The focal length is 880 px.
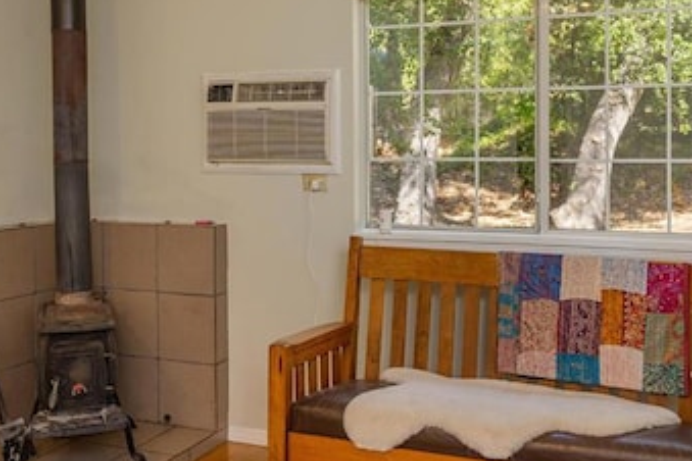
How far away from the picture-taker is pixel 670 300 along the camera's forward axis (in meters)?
2.76

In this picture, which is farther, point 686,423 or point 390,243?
point 390,243

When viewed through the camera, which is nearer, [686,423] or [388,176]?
[686,423]

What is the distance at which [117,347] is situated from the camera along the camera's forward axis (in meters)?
3.75

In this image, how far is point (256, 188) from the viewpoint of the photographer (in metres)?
3.53

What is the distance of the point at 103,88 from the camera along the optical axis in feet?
12.3

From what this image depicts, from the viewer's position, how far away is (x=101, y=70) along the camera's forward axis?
373 cm

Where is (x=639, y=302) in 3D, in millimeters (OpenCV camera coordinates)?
(923, 225, 2798)

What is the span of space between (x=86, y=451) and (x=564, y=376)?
1757 millimetres

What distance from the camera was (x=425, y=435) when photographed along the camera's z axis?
2.60m

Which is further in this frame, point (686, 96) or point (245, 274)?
point (245, 274)

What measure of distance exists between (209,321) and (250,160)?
669mm

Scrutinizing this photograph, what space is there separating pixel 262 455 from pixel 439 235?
1.11 metres

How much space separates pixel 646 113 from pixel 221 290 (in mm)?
1766

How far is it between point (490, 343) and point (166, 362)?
4.47 ft

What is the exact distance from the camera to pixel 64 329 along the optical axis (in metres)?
3.20

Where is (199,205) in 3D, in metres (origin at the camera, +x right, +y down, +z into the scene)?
(-0.60, -0.11, 3.63)

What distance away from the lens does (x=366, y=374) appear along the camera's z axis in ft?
10.4

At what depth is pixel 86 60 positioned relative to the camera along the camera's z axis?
3455mm

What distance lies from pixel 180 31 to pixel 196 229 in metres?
0.82

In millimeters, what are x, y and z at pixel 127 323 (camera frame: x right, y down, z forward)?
(-911, 384, 3726)
